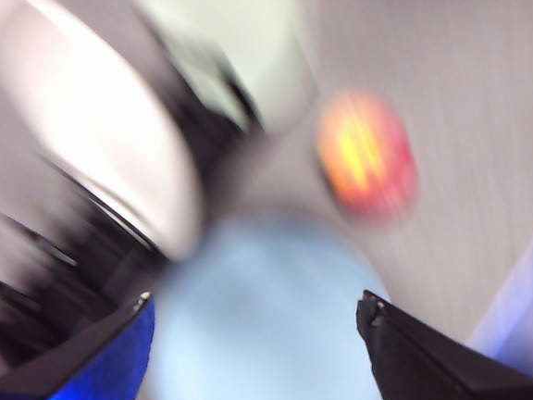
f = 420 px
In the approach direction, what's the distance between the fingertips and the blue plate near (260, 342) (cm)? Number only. 17.8
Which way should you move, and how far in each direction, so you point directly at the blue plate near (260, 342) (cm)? right 0.2 and down 14.5
